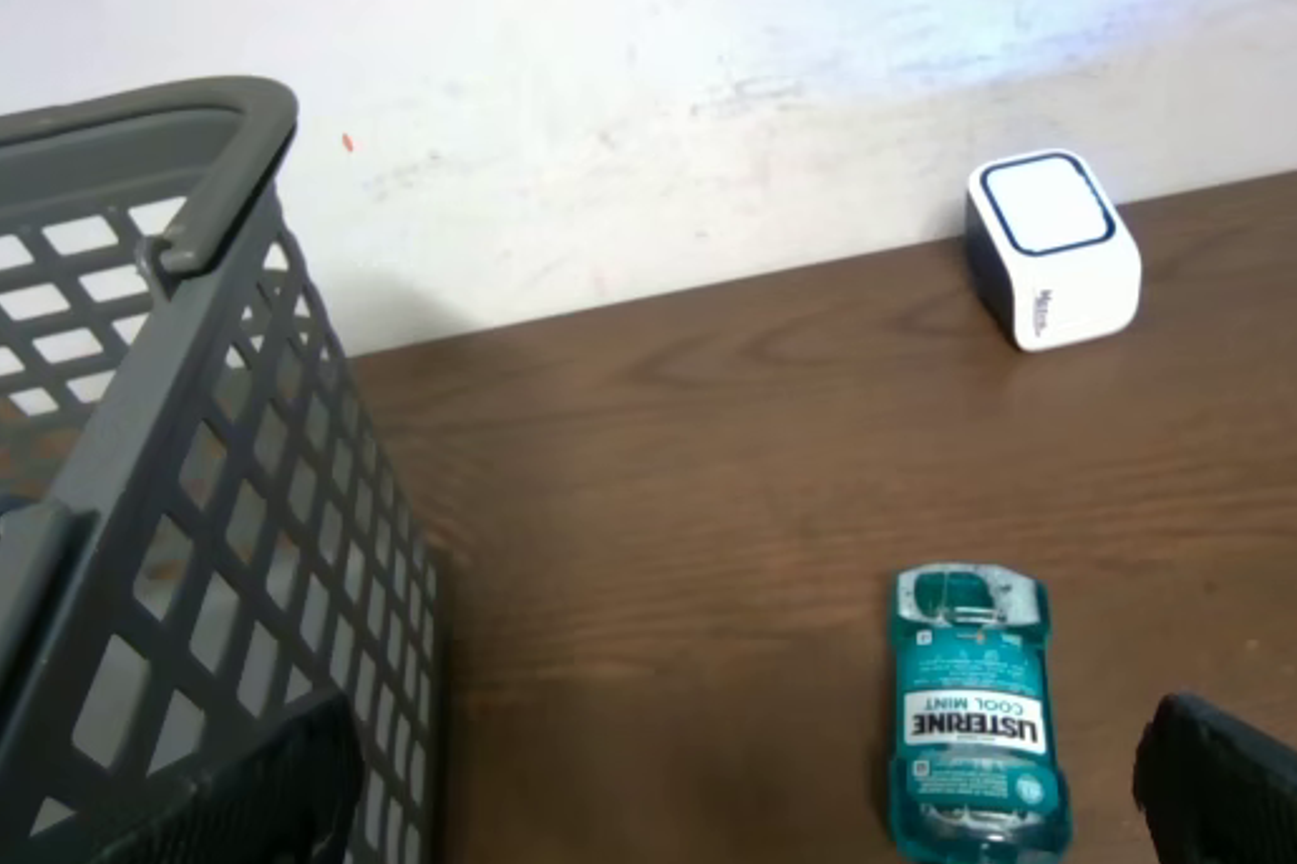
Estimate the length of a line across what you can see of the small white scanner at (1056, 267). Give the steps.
True size ≈ 13.5 cm
Opposite edges: (1028, 155), (1075, 341)
Size in the image = √((1075 - 1028)² + (341 - 155)²) = 192 px
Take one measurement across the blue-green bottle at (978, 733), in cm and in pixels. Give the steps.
True size ≈ 6.4 cm
Opposite edges: (897, 733), (1051, 733)
Size in the image = 1051 - 897 = 154 px
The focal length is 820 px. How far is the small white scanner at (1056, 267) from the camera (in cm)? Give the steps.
Depth = focal length · true size / size in the image = 820 · 13.5 / 192 = 57.7 cm
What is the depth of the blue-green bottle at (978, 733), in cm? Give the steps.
Depth = focal length · true size / size in the image = 820 · 6.4 / 154 = 34.1 cm
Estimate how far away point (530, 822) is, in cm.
37.6
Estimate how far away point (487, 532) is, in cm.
51.1
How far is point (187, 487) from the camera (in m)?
0.230
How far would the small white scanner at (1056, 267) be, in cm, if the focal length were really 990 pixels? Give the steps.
Depth = focal length · true size / size in the image = 990 · 13.5 / 192 = 69.6 cm
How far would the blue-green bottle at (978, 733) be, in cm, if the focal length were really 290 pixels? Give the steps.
Depth = focal length · true size / size in the image = 290 · 6.4 / 154 = 12.1 cm
